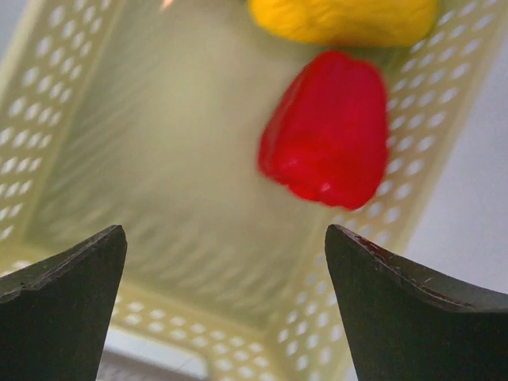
Operator: From the camera's view, which way would the yellow banana have to be slid to move it toward the gripper, right or left?
A: right B: left
Robot: B
Operator: Going from the top of the image toward the bottom, which do you get to later: the red pepper seen at 327,131 or the yellow banana?
A: the red pepper B: the yellow banana
Robot: A
